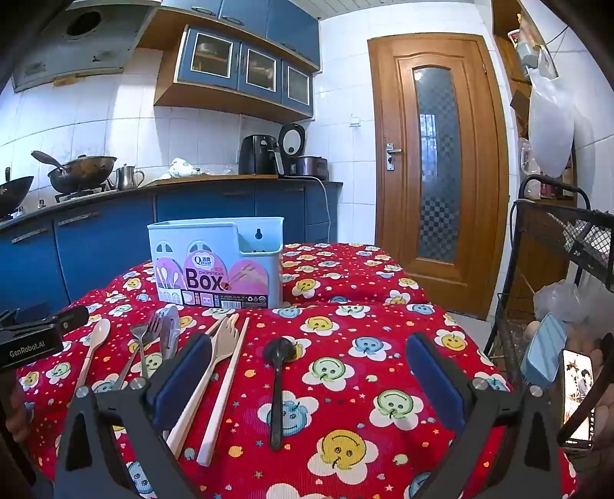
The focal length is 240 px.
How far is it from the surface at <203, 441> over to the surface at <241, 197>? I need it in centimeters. Estimated: 97.7 centimeters.
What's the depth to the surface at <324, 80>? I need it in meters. Roughly 1.392 meters.
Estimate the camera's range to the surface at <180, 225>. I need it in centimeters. It's about 26.1 centimeters away.
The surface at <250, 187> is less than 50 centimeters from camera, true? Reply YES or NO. NO
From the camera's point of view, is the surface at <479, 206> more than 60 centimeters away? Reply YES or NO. YES
